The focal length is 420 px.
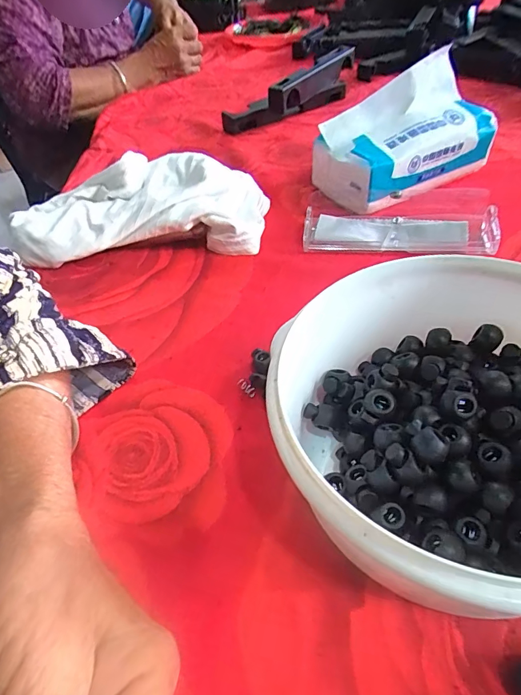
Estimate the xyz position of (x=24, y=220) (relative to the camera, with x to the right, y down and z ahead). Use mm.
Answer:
(-217, -117, 387)

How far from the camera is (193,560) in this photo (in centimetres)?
20.4

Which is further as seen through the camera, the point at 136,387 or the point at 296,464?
the point at 136,387

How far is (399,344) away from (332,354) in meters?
0.04

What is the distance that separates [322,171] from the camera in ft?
1.36

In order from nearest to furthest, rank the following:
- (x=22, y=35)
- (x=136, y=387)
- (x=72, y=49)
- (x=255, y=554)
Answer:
(x=255, y=554) → (x=136, y=387) → (x=22, y=35) → (x=72, y=49)

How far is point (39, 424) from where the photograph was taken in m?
0.21

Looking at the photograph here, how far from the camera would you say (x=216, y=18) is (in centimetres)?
111.2

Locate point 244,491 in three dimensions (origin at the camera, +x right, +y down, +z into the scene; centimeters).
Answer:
(-0.9, 7.8, 22.7)

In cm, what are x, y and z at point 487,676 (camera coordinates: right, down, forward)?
(8.8, 12.8, 16.3)

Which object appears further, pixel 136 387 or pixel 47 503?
pixel 136 387

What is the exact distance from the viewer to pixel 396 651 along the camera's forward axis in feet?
0.56

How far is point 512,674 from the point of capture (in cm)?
16.1

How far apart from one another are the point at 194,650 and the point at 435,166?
0.41 meters

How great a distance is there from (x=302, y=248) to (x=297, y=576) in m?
0.26

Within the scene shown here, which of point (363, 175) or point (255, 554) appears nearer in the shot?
point (255, 554)

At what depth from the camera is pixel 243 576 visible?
197 millimetres

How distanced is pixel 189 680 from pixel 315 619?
0.06 m

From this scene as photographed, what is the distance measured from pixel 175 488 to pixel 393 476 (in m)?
0.12

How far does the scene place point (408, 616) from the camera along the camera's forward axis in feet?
0.59

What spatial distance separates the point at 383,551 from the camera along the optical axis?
132mm

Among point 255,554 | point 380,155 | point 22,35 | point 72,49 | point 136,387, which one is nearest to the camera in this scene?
point 255,554

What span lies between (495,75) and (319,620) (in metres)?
0.71
